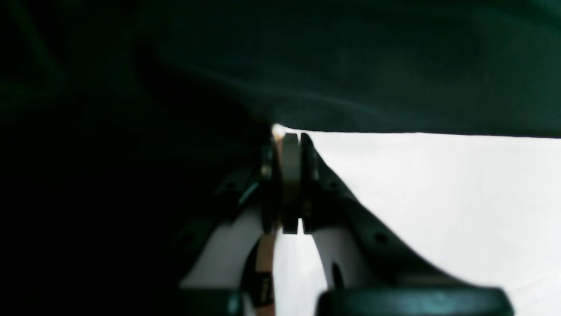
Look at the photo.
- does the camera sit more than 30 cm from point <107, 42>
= no
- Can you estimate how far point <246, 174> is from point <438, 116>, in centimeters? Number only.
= 15.4
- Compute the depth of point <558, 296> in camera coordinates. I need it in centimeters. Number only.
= 19.5
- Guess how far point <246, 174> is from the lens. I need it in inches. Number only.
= 3.6
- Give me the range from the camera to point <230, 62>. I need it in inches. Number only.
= 5.9
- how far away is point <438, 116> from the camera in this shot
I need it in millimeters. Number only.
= 172
